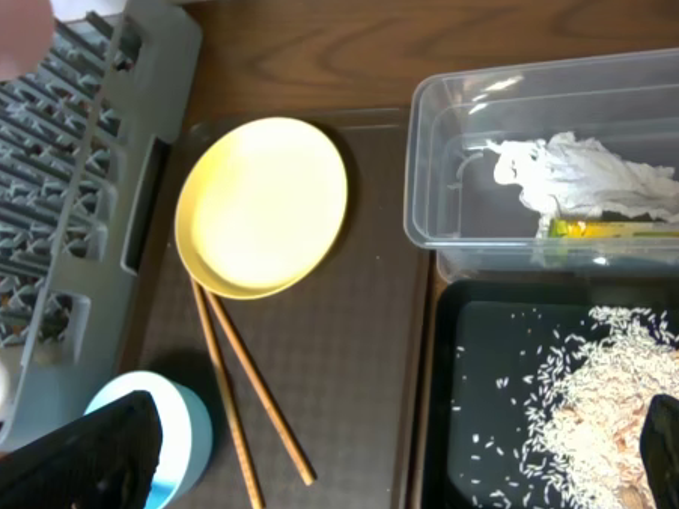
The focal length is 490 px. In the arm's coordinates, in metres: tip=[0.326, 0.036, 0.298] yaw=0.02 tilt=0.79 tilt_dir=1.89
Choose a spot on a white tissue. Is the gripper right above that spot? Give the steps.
White tissue: at (577, 181)
Spot straight below the gripper: (510, 421)
Gap right in the picture ≈ 0.066 m
Gap up in the picture ≈ 0.180 m
Picture right, in the arm's axes = (cos(yaw), sin(yaw)) = (cos(0.02), sin(0.02)) = (1.000, 0.020)
Picture up, in the arm's axes = (-sin(yaw), cos(yaw)) = (-0.020, 1.000)
Move = gap right · picture right + gap up · picture up = 0.066 · (1.000, 0.020) + 0.180 · (-0.020, 1.000) = (0.062, 0.181) m
Goal = tip + move = (0.326, 0.036) + (0.062, 0.181) = (0.388, 0.217) m
Length of the move = √(0.062² + 0.181²) = 0.191 m
Lined up (within 0.02 m)? 0.191 ≥ 0.02, so no
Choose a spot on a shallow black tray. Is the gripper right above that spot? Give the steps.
Shallow black tray: at (491, 324)
Spot straight below the gripper: (510, 421)
Gap right in the picture ≈ -0.010 m
Gap up in the picture ≈ 0.074 m
Picture right, in the arm's axes = (cos(yaw), sin(yaw)) = (cos(0.02), sin(0.02)) = (1.000, 0.020)
Picture up, in the arm's axes = (-sin(yaw), cos(yaw)) = (-0.020, 1.000)
Move = gap right · picture right + gap up · picture up = -0.010 · (1.000, 0.020) + 0.074 · (-0.020, 1.000) = (-0.011, 0.074) m
Goal = tip + move = (0.326, 0.036) + (-0.011, 0.074) = (0.315, 0.110) m
Length of the move = √((-0.011)² + 0.074²) = 0.075 m
Lined up (within 0.02 m)? 0.075 ≥ 0.02, so no
